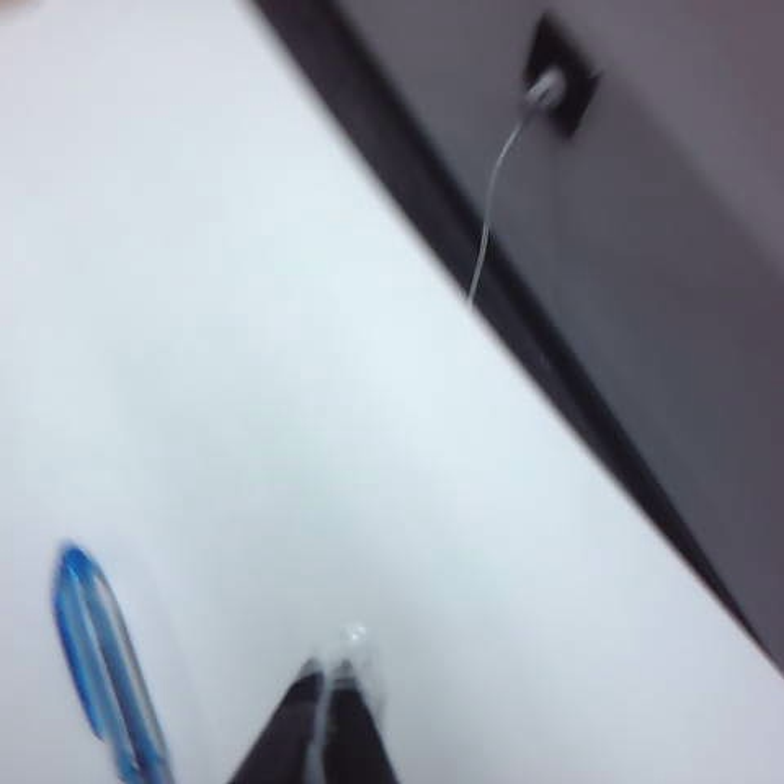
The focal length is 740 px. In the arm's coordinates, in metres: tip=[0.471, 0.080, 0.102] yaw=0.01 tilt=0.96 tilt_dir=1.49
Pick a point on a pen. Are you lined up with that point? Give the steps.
Pen: at (106, 662)
Where the gripper would land if lowered vertically: (300, 694)
Error right in the image ≈ -0.056 m
Error up in the image ≈ 0.008 m
Image right, in the arm's axes = (cos(yaw), sin(yaw)) = (cos(0.01), sin(0.01)) = (1.000, 0.010)
Image up, in the arm's axes = (-sin(yaw), cos(yaw)) = (-0.010, 1.000)
Move = error right · image right + error up · image up = -0.056 · (1.000, 0.010) + 0.008 · (-0.010, 1.000) = (-0.056, 0.007) m
New position = tip + move = (0.471, 0.080) + (-0.056, 0.007) = (0.415, 0.087) m
Distance to move = √((-0.056)² + 0.007²) = 0.056 m
Lined up (within 0.02 m)? 0.056 ≥ 0.02, so no
